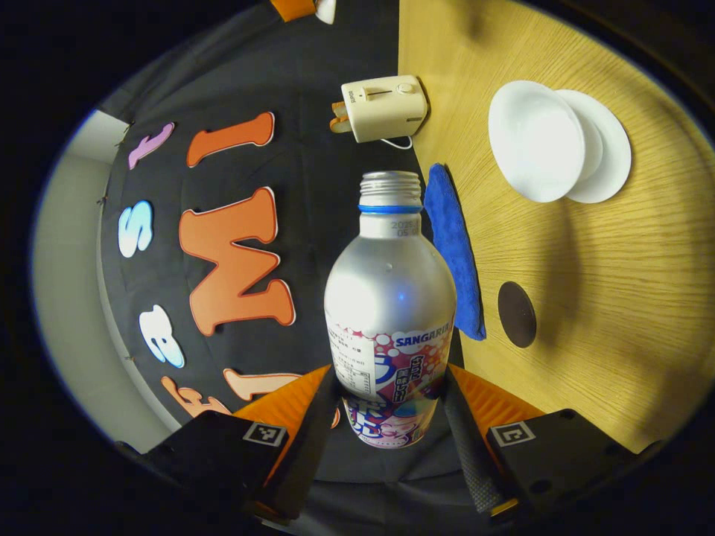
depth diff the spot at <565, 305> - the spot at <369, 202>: 4.7cm
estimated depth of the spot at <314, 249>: 53.0cm
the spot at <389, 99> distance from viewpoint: 30.4cm
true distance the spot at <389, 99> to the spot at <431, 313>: 40.6cm
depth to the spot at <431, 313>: 8.9cm
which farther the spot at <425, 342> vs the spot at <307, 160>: the spot at <307, 160>
